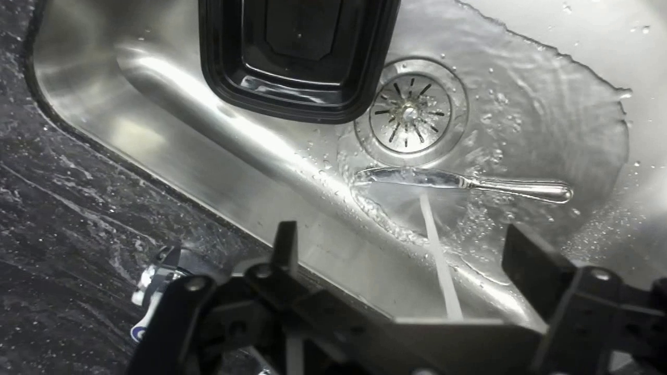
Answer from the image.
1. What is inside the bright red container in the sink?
The container is black, not red, and it looks empty.
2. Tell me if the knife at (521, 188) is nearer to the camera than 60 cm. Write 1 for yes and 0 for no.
1
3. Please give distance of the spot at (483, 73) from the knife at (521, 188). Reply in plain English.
The vector from the spot at (483, 73) to the knife at (521, 188) has a length of 13.4 cm.
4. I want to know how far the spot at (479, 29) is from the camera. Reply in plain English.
The range from the camera to the spot at (479, 29) is 34.2 cm.
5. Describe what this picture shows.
A black gripper is held over a metal sink where water runs near a silver knife, with a black plastic container beside the drain and a dark speckled countertop at the side.
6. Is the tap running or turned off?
It's running.
